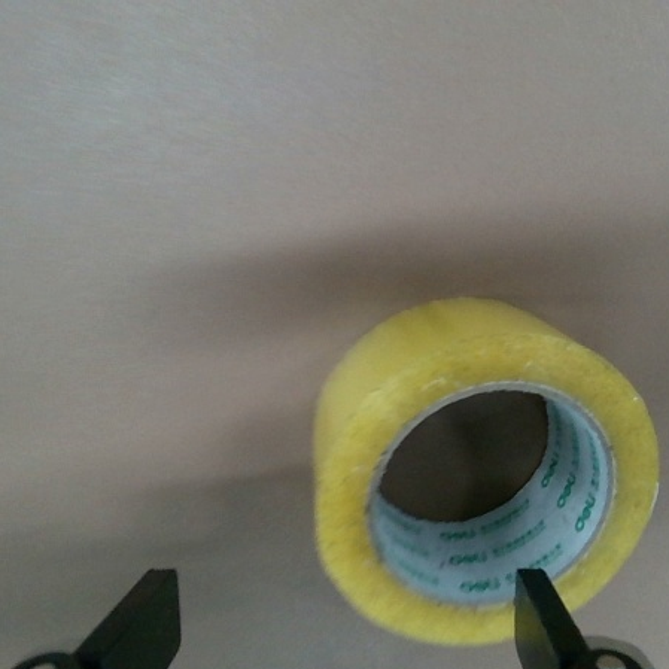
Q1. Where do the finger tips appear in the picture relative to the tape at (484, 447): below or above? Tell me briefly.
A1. The finger tips appear below the tape at (484, 447) in the picture.

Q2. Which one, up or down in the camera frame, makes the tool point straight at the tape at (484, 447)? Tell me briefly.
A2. Should be up.

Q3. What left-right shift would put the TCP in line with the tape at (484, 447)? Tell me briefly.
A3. Roughly 2.0 inches right.

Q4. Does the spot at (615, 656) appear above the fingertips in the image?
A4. No.

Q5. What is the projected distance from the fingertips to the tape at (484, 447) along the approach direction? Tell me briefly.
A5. 2.7 inches forward.

